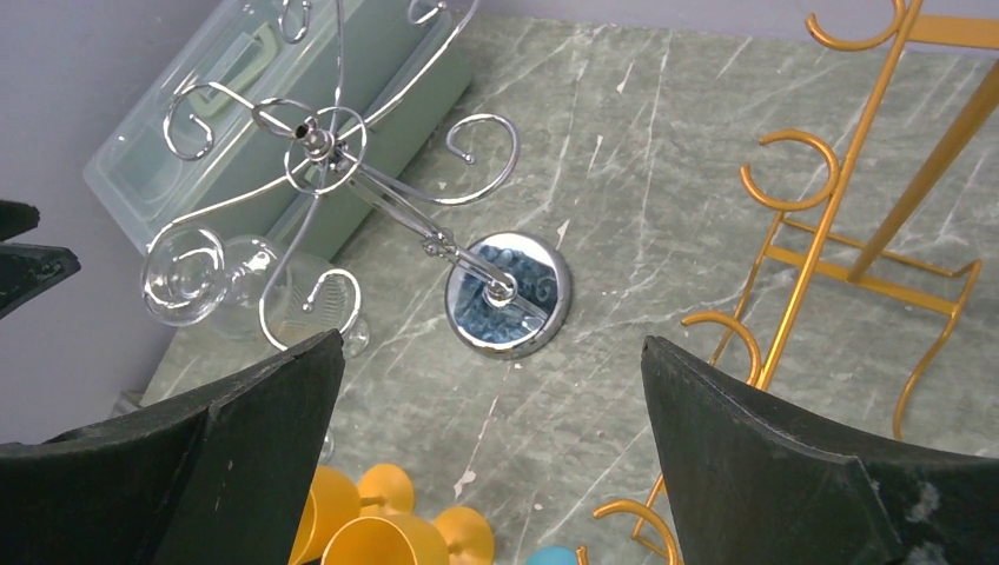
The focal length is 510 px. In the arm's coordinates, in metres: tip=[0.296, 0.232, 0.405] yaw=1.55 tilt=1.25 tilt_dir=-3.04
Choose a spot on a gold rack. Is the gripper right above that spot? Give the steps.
Gold rack: at (959, 32)
Going straight down, the gripper lands at: (647, 431)
Gap right in the image ≈ 0.165 m
Gap up in the image ≈ 0.120 m
Image right, in the arm's axes = (cos(yaw), sin(yaw)) = (cos(1.55), sin(1.55)) = (0.021, 1.000)
Image up, in the arm's axes = (-sin(yaw), cos(yaw)) = (-1.000, 0.021)
Move = gap right · image right + gap up · image up = 0.165 · (0.021, 1.000) + 0.120 · (-1.000, 0.021) = (-0.117, 0.168) m
Goal = tip + move = (0.296, 0.232) + (-0.117, 0.168) = (0.179, 0.400) m
Length of the move = √((-0.117)² + 0.168²) = 0.205 m
Lined up (within 0.02 m)? 0.205 ≥ 0.02, so no
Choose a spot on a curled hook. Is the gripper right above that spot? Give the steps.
Curled hook: at (831, 41)
Going straight down, the gripper lands at: (647, 431)
Gap right in the image ≈ 0.124 m
Gap up in the image ≈ 0.132 m
Image right, in the arm's axes = (cos(yaw), sin(yaw)) = (cos(1.55), sin(1.55)) = (0.021, 1.000)
Image up, in the arm's axes = (-sin(yaw), cos(yaw)) = (-1.000, 0.021)
Move = gap right · image right + gap up · image up = 0.124 · (0.021, 1.000) + 0.132 · (-1.000, 0.021) = (-0.129, 0.127) m
Goal = tip + move = (0.296, 0.232) + (-0.129, 0.127) = (0.167, 0.359) m
Length of the move = √((-0.129)² + 0.127²) = 0.181 m
Lined up (within 0.02 m)? 0.181 ≥ 0.02, so no
